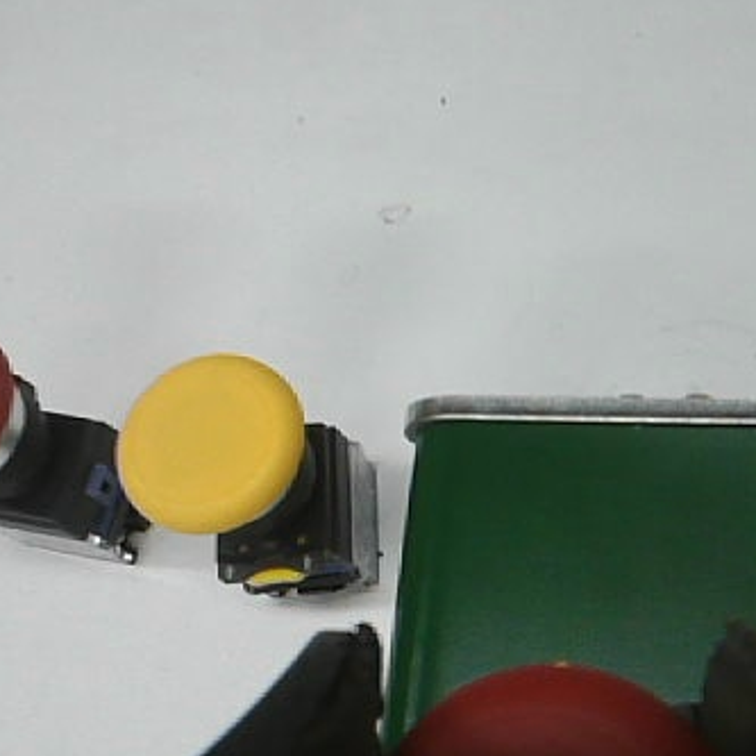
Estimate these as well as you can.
Tell me the distance from the camera to the yellow button at column 210, row 450. Give it in centimetres.

~22.5 cm.

How wide should I open the fingers to get around the yellow button at column 210, row 450 (centimetres)?

~3.8 cm.

